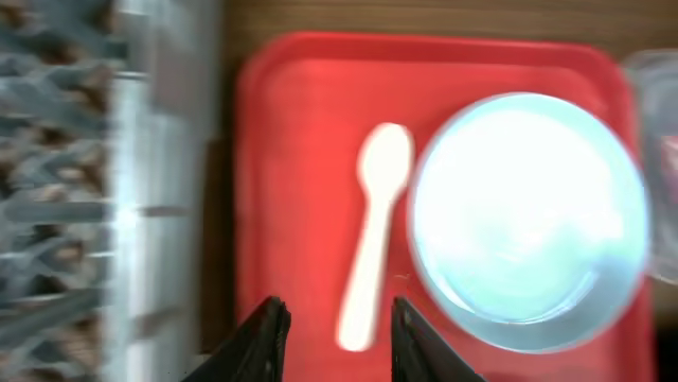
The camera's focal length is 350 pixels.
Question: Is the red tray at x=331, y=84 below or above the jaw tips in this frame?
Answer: above

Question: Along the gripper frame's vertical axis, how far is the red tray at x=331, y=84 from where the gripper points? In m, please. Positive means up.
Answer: 0.032

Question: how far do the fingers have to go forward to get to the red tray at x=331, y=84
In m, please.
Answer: 0.189

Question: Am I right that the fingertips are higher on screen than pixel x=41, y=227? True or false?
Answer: false

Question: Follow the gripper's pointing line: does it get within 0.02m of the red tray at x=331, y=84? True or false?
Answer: false

